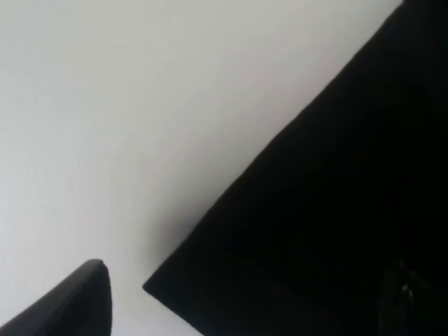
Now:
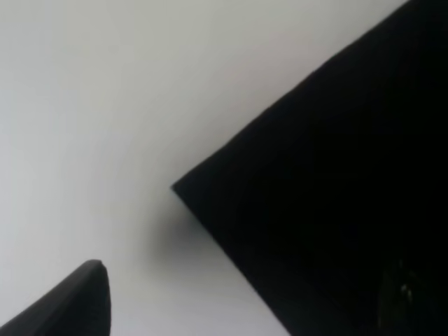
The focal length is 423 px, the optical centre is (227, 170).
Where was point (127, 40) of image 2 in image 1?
[87, 89]
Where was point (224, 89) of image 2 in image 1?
[183, 133]
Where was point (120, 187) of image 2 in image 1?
[83, 229]
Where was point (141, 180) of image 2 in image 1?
[104, 223]
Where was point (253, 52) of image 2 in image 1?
[210, 98]
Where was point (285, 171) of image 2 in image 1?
[245, 211]
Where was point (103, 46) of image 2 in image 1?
[65, 95]
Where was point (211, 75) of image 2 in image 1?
[169, 120]
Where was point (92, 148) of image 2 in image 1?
[55, 192]
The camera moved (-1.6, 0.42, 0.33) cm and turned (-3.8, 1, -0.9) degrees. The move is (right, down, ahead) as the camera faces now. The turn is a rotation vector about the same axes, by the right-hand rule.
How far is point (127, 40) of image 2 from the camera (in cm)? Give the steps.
Same point in image 1: (87, 89)
Lens distortion: small
With the camera's turn undone = (87, 89) rotated by (3.8, -1, 0.9) degrees = (78, 57)
Shift in x = 78 - 127 = -49 px
Pixels from centre = 78 - 227 = -149 px
Depth = (focal length · move right - pixels from centre · move ahead) / shift = (423 · (-1.6) - (-149) · 0.33) / (-49) = (-676.8 - (-49.17)) / (-49) = -627.63 / (-49) = 12.8 cm
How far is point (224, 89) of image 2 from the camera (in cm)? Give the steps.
Same point in image 1: (183, 133)
Lens distortion: small
With the camera's turn undone = (183, 133) rotated by (3.8, -1, 0.9) degrees = (176, 104)
Shift in x = 176 - 224 = -48 px
Pixels from centre = 176 - 227 = -51 px
Depth = (focal length · move right - pixels from centre · move ahead) / shift = (423 · (-1.6) - (-51) · 0.33) / (-48) = (-676.8 - (-16.83)) / (-48) = -659.97 / (-48) = 13.7 cm
